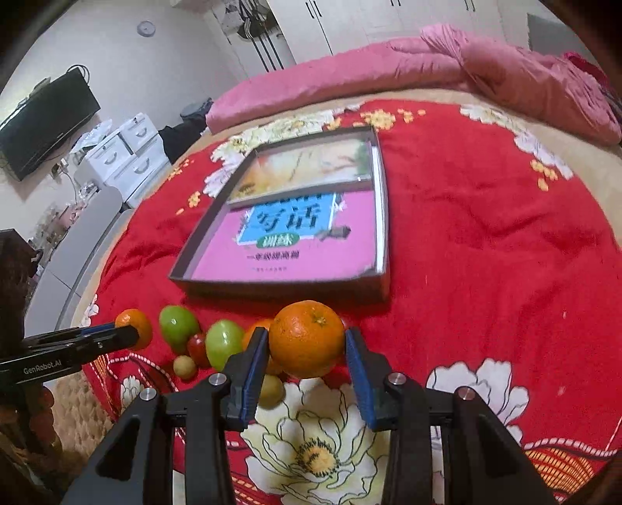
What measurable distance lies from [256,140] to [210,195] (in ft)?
0.66

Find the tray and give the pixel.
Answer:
[383,218]

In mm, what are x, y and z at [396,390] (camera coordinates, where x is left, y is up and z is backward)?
(-29, -39, -67)

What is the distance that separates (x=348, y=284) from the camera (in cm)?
17.0

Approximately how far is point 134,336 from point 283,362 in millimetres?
144

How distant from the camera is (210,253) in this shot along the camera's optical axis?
0.938ft

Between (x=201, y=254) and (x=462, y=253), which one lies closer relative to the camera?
(x=462, y=253)

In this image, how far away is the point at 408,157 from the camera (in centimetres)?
27.8

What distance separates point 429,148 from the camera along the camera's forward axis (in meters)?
0.27

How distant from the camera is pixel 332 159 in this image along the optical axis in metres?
0.32

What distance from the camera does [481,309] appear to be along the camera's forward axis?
0.470 ft

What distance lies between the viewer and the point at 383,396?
68mm

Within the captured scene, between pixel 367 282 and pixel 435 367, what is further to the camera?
pixel 367 282

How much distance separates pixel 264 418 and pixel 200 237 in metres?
0.23

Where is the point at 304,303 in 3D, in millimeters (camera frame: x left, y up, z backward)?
(2, -16, -120)

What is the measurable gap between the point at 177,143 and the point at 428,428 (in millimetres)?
1851

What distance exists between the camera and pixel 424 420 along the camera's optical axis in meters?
0.05

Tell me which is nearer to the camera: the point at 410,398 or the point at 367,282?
the point at 410,398
